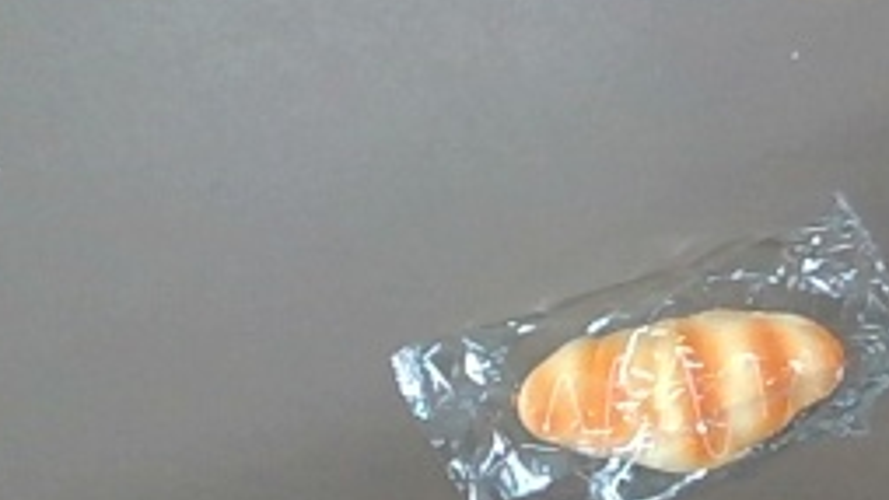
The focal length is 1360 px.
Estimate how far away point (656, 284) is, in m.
0.559
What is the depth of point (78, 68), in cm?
54.8
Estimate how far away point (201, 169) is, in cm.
55.3
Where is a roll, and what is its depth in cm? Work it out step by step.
Position in the image: (680, 386)
Opposite edges: (528, 431), (845, 359)
Apparent span = √((845 - 528)² + (431 - 359)²) = 325 px
Actual span ≈ 13.3 cm
Distance = focal length × actual span / apparent span = 1360 × 13.3 / 325 = 55.7 cm
